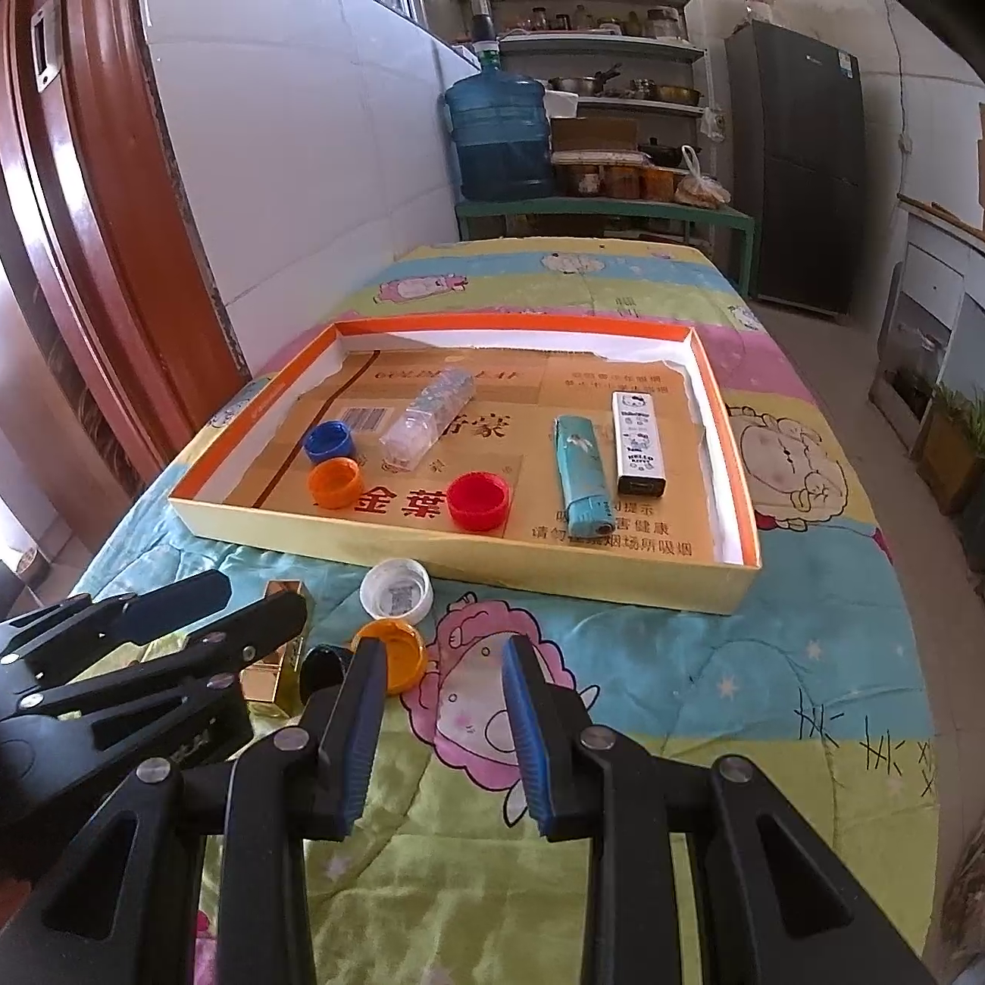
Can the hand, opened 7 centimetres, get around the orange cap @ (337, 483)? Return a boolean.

true

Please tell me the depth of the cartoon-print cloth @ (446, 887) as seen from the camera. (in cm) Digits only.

12.2

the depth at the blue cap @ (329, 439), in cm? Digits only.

28.9

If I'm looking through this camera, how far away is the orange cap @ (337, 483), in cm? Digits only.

26.5

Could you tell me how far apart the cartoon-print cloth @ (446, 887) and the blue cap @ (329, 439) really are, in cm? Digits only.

25.6

